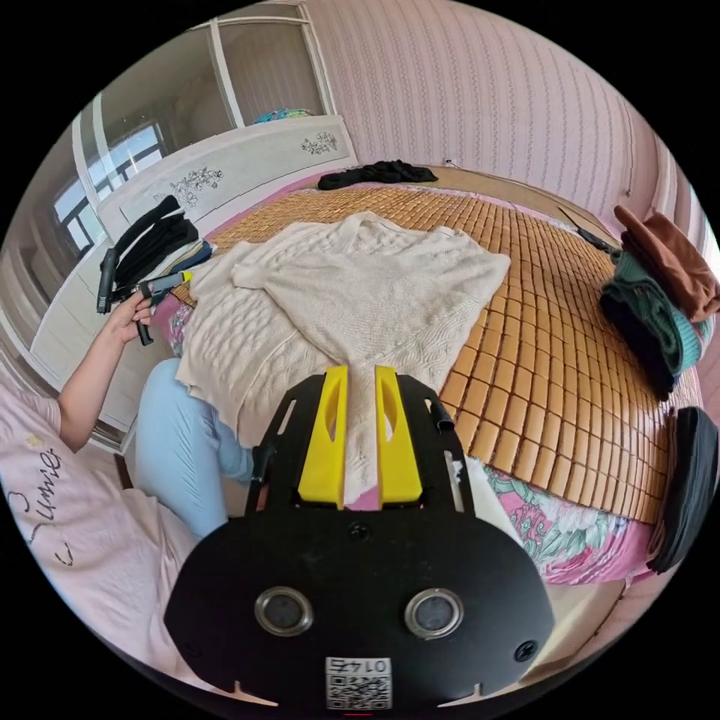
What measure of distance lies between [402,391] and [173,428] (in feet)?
1.55

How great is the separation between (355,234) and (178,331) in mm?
489

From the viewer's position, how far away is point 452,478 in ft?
0.20

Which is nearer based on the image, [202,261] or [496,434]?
[496,434]

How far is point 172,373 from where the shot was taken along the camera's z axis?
0.36 m

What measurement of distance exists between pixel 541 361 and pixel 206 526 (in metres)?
0.64

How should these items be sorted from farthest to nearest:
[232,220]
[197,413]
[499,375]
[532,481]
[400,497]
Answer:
[232,220] > [197,413] > [499,375] > [532,481] > [400,497]

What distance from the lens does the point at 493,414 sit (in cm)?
19.8

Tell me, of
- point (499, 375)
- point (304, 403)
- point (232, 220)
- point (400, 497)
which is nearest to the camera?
point (400, 497)

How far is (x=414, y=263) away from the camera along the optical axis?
0.34 metres

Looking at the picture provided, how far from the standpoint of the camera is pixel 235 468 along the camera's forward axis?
50.0 centimetres

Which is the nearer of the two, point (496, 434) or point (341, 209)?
point (496, 434)

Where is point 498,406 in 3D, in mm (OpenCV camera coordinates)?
(155, 44, 200)

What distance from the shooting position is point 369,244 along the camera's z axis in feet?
1.37

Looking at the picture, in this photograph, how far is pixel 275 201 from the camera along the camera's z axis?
3.036 ft

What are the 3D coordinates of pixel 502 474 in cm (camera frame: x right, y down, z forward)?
(14.6, 10.7, 16.7)

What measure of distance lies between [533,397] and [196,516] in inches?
23.16

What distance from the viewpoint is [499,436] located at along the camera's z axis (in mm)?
184

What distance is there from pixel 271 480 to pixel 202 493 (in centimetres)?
44.6

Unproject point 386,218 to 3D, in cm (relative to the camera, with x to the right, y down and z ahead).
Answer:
(8.5, -42.6, 52.1)

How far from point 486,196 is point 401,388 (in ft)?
3.39

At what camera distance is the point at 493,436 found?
7.33 inches

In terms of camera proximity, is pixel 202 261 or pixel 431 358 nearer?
pixel 431 358
